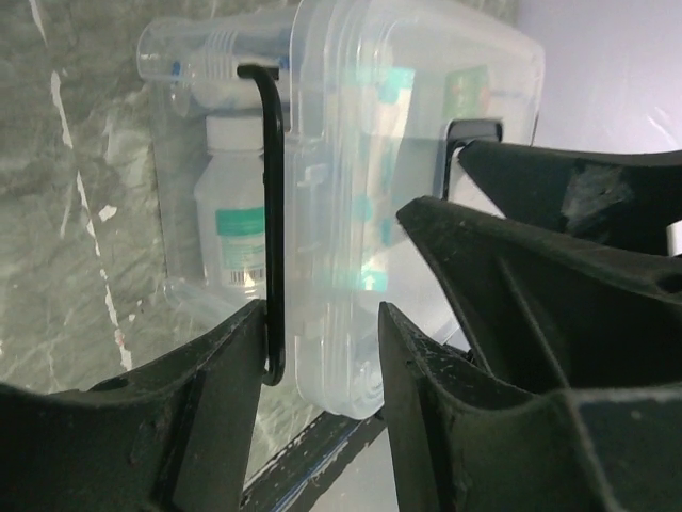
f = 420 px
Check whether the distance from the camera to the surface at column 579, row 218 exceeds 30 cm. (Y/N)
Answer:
N
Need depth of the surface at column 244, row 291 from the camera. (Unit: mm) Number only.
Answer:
232
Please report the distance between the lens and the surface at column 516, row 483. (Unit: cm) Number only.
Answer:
4.5
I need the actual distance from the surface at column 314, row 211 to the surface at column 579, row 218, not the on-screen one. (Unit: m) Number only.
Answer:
0.123
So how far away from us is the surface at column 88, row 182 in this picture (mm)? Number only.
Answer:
192
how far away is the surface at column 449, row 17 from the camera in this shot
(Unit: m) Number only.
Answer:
0.160
